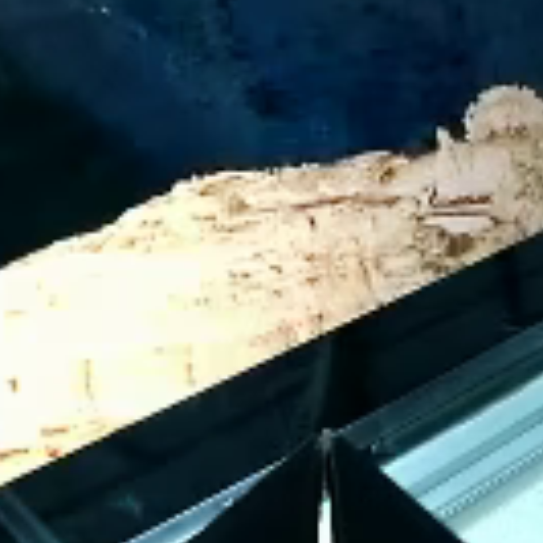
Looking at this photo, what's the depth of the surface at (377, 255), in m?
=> 0.393 m.
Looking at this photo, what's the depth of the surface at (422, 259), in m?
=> 0.405 m.
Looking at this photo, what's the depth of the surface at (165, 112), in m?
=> 0.342 m.
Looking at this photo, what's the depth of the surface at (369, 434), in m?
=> 0.400 m.
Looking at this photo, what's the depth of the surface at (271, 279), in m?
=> 0.369 m.
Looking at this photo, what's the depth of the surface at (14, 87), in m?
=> 0.316 m.
